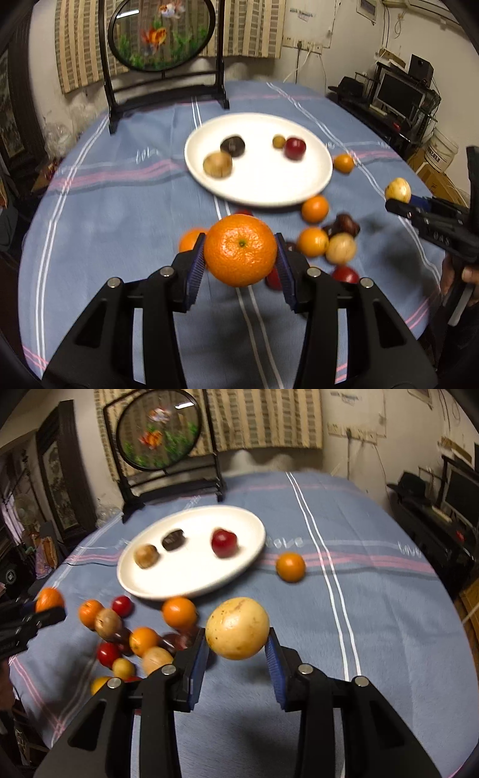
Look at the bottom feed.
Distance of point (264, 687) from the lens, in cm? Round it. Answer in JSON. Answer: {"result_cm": 16}
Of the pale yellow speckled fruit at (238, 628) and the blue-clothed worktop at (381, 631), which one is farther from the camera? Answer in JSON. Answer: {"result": "blue-clothed worktop"}
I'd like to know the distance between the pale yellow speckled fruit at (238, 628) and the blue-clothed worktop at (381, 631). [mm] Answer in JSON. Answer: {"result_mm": 178}
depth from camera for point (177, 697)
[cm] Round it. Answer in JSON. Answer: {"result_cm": 6}
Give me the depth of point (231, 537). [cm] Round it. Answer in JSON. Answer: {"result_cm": 27}
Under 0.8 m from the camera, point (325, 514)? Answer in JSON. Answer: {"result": true}
